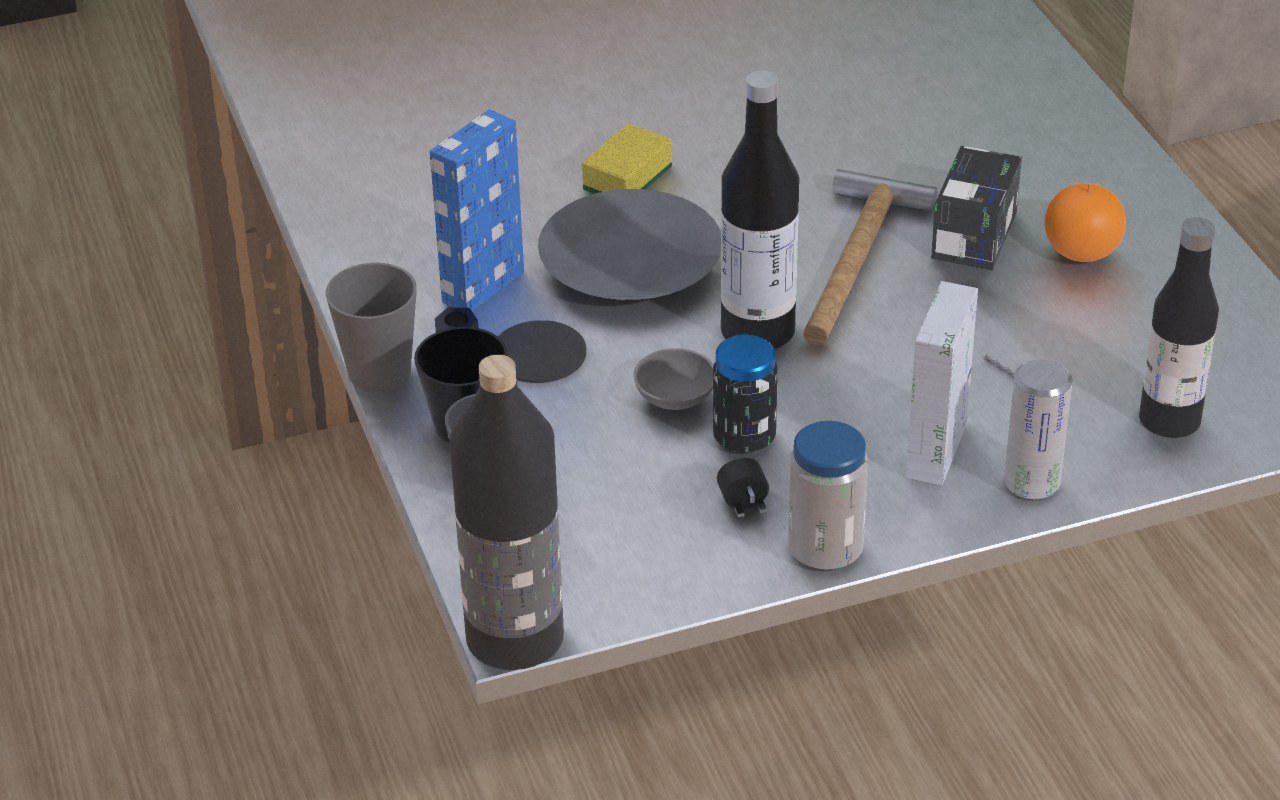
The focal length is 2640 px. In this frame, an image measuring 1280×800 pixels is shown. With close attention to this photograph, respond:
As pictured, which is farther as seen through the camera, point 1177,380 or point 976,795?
point 976,795

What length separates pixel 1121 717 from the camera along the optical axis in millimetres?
3444

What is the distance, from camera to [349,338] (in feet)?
8.45

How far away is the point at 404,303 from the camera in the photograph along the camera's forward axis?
2.62m

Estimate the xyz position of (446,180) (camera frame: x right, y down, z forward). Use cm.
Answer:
(-19.2, -21.7, 261.8)

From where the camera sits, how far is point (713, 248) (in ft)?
9.06

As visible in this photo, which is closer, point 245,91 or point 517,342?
point 517,342

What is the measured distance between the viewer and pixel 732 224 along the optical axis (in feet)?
8.45

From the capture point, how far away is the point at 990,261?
108.38 inches

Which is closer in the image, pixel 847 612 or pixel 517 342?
pixel 517 342

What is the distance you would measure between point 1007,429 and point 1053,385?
0.542ft

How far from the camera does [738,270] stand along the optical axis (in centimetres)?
260.7

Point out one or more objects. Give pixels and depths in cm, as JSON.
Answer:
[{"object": "bowl", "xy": [674, 378], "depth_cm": 262.7}]

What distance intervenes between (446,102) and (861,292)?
1.895 ft

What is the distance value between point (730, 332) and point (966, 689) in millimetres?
996

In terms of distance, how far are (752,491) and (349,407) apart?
153.9cm

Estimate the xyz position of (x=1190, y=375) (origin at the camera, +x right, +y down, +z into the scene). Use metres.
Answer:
(0.522, -0.023, 2.503)

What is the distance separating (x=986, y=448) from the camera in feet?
8.35
